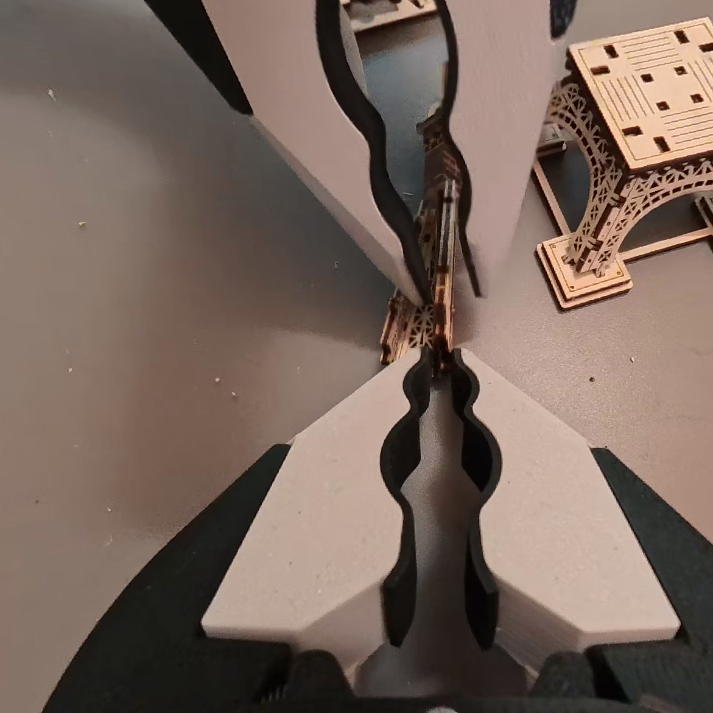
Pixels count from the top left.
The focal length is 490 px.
Between the surface at (43, 426) and the surface at (117, 625), the object deeper in the scene is the surface at (43, 426).
Of the surface at (497, 691) and the surface at (84, 405), nearest the camera position is the surface at (497, 691).
Taking depth into account, the surface at (43, 426) and the surface at (405, 450) are 12.7 cm apart.
The distance of the surface at (84, 405) from the surface at (374, 509) is about 12.7 cm.
Of the surface at (405, 450) and the surface at (161, 616), the shallower in depth is the surface at (161, 616).
